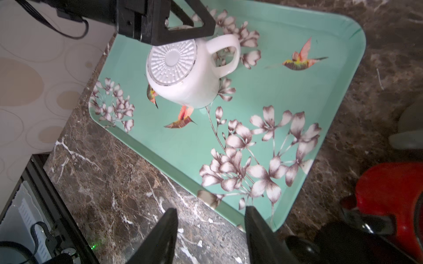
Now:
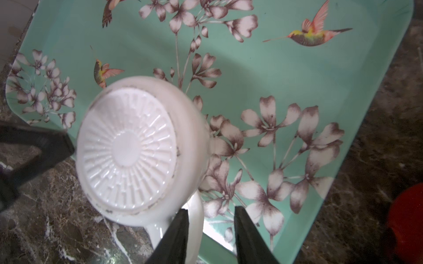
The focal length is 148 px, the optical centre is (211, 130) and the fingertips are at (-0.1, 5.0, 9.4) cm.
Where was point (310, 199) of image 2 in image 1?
[298, 175]
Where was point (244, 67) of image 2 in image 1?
[252, 86]
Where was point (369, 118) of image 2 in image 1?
[342, 119]
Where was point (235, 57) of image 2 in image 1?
[245, 80]
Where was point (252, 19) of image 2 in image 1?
[256, 52]
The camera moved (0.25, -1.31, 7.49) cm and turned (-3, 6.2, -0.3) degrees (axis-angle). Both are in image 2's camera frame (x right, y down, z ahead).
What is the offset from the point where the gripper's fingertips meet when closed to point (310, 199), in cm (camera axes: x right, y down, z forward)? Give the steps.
Same point in image 1: (298, 175)
Lens distortion: small
Without the rotation = (298, 175) rotated by (3, -6.2, 0.3) degrees = (276, 165)
Disparity in x = 276 − 310 = -34 px
Pixels from centre = 276 − 211 = 65 px
Depth = (focal length × move right − pixels from centre × move ahead) ÷ disparity = (148 × 0.25 − 65 × 7.49) ÷ (-34) = (37 − 486.85) ÷ (-34) = -449.85 ÷ (-34) = 13.2 cm
Right of the camera ≈ 8.9 cm
Down from the camera ≈ 5.8 cm
From the fingertips = (right, down, depth) − fingertips = (8.9, 5.8, 13.2) − (-0.1, 5.0, 9.4) = (9.0, 0.8, 3.8) cm
Between the fingers? no
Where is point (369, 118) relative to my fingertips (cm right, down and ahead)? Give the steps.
Same point in image 1: (342, 119)
Lens distortion: small
Without the rotation = (342, 119) rotated by (3, -6.2, 0.3) degrees = (316, 113)
Disparity in x = 316 − 369 = -53 px
Pixels from centre = 316 − 211 = 105 px
Depth = (focal length × move right − pixels from centre × move ahead) ÷ disparity = (148 × 0.25 − 105 × 7.49) ÷ (-53) = (37 − 786.45) ÷ (-53) = -749.45 ÷ (-53) = 14.1 cm
Right of the camera = (x − centre x) × depth ÷ focal length = (369 − 211) × 14.1 ÷ 148 = 15.1 cm
Down from the camera = (y − centre y) × depth ÷ focal length = (118 − 130) × 14.1 ÷ 148 = -1.1 cm
From the fingertips = (right, down, depth) − fingertips = (15.1, -1.1, 14.1) − (-0.1, 5.0, 9.4) = (15.2, -6.1, 4.7) cm
Between the fingers? no
